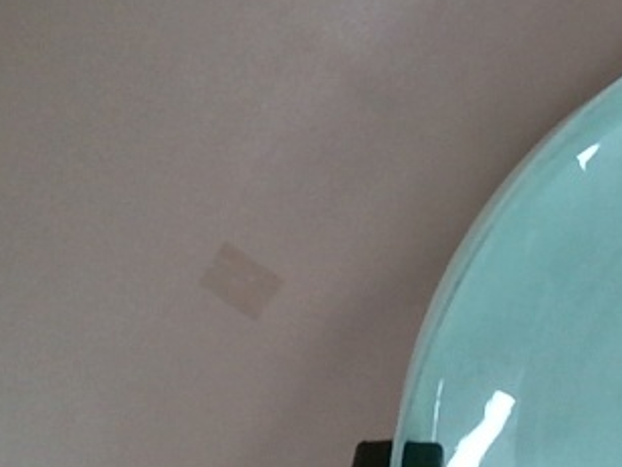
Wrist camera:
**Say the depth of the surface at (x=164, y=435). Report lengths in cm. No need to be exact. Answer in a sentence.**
Measured from the camera, the surface at (x=164, y=435) is 37 centimeters away.

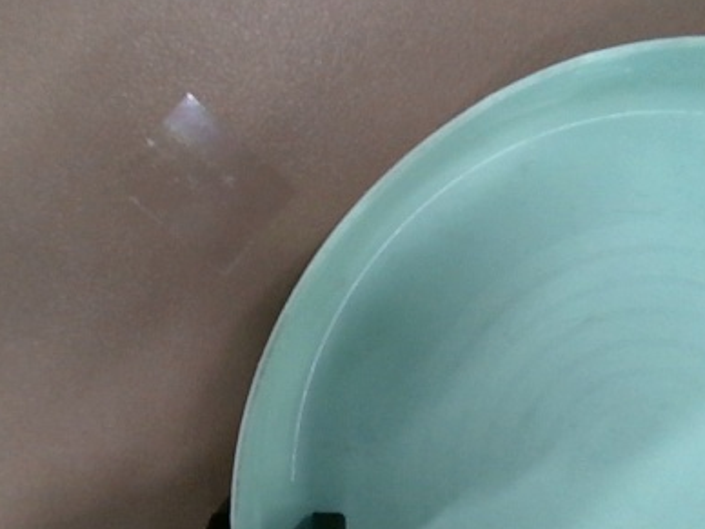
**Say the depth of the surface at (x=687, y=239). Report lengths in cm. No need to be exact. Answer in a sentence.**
Measured from the camera, the surface at (x=687, y=239) is 14 centimeters away.

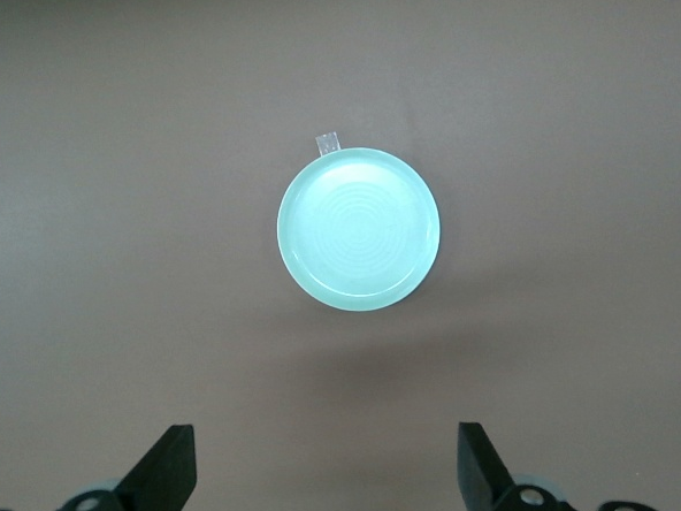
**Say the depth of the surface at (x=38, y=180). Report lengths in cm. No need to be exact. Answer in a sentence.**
Measured from the camera, the surface at (x=38, y=180) is 55 centimeters away.

